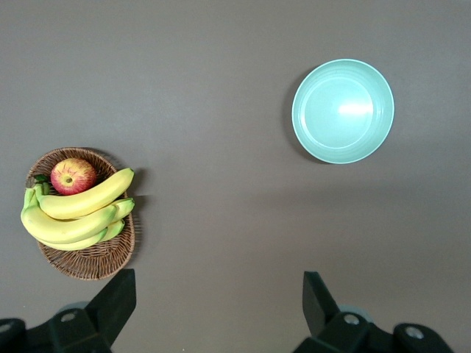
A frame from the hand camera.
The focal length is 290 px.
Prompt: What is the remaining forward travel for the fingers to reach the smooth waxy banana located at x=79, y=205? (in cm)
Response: 34.0

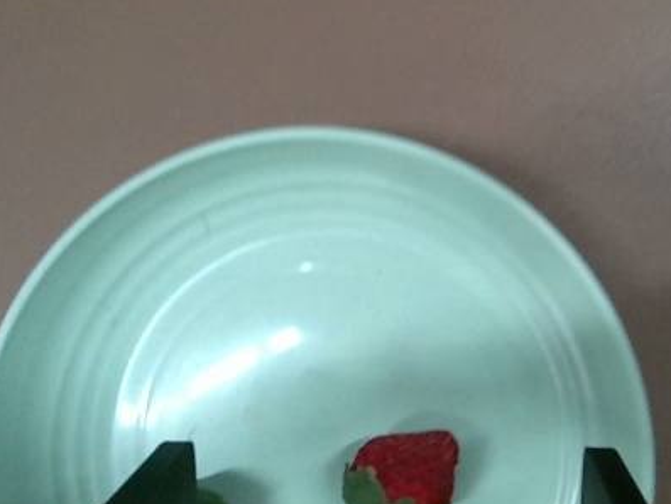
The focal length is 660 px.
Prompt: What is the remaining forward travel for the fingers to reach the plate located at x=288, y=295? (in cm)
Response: 5.1

